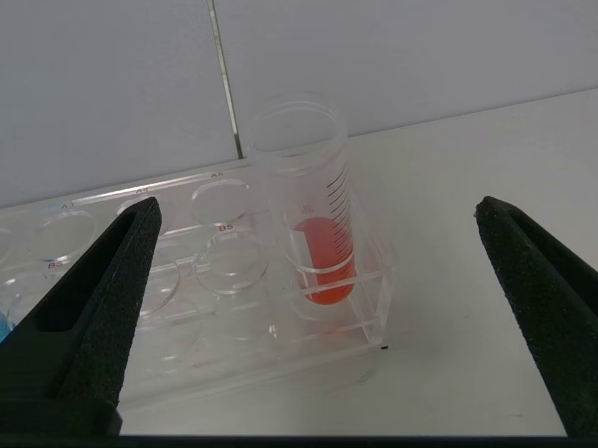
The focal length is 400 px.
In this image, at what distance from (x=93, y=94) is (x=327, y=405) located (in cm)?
24.6

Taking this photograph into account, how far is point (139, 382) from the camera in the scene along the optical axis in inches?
8.69

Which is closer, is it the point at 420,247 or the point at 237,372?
the point at 237,372

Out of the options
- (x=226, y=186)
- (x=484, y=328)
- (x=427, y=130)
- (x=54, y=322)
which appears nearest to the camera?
(x=54, y=322)

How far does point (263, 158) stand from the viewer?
1.069ft

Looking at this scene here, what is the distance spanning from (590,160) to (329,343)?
0.891 feet

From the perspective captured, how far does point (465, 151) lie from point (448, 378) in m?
0.208

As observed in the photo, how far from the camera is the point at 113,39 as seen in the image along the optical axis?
24.5 cm

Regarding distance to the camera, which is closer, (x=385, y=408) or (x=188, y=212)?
(x=385, y=408)

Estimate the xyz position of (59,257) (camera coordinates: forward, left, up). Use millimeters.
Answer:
(281, 172, -24)

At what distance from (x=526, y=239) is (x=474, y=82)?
301 millimetres

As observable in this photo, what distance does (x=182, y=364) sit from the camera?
0.225 m

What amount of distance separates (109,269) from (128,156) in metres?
0.247

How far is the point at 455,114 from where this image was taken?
14.73 inches

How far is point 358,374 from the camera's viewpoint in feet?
0.722

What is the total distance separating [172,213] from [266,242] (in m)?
0.080

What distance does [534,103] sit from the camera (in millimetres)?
393

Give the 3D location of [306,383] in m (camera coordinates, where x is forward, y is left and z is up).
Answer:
(0.218, -0.004, -0.086)

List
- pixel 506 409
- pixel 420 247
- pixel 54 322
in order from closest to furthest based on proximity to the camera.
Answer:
pixel 54 322, pixel 506 409, pixel 420 247

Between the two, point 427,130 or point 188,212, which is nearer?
point 188,212

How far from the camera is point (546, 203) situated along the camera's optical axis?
0.305 m

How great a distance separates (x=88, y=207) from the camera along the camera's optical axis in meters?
0.313

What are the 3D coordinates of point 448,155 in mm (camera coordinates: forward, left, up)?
(347, -128, 59)
